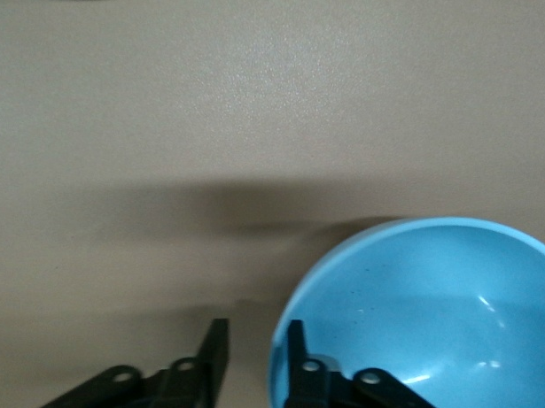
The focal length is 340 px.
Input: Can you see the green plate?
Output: no
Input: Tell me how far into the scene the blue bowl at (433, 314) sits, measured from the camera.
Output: approx. 6.9 inches
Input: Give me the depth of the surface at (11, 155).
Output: approx. 6.8 inches
